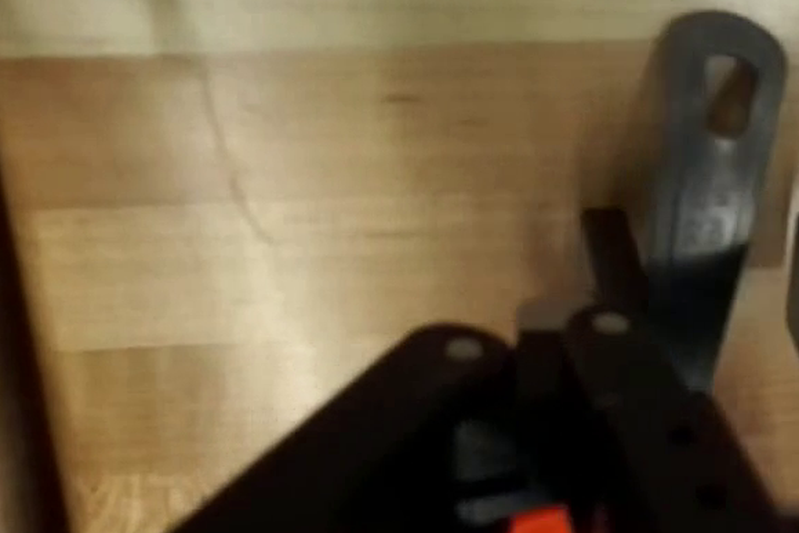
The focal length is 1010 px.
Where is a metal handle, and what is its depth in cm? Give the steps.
Pixel: (709, 191)
Opposite edges: (642, 188), (757, 208)
Size in the image = sqrt((757 - 642)^2 + (208 - 188)^2) = 117 px
Actual size: about 1.9 cm
Distance from the camera = focal length * actual size / size in the image = 1010 * 1.9 / 117 = 16.4 cm
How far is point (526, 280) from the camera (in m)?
0.179
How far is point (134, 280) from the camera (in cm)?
17.0
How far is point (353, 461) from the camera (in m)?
0.099
